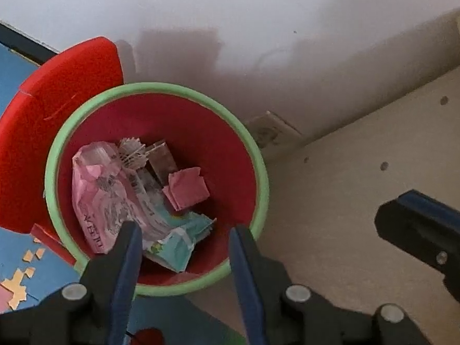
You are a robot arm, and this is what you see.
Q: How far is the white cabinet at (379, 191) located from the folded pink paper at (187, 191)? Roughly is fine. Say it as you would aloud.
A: Twenty-nine centimetres.
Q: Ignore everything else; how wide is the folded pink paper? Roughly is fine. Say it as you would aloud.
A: Seven centimetres.
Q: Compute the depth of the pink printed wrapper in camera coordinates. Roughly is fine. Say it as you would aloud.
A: Thirty-eight centimetres.
